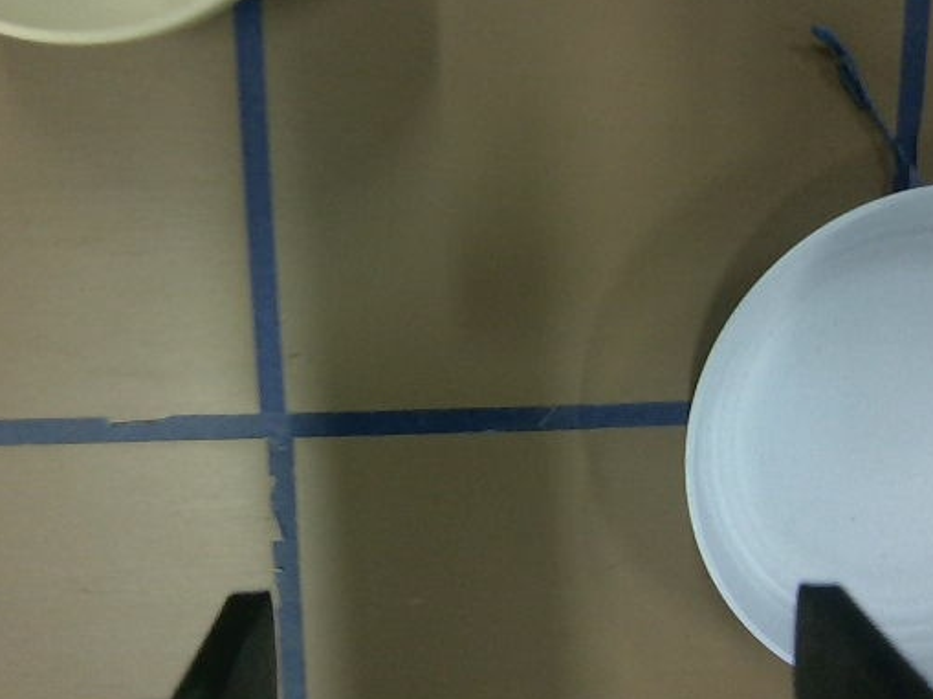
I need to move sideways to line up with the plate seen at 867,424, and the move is 15 cm right.
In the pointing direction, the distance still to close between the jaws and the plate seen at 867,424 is 18 cm.
